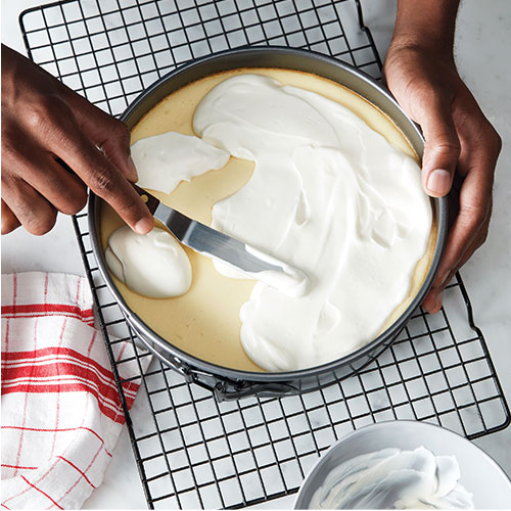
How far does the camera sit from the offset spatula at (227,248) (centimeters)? 69.8 centimeters
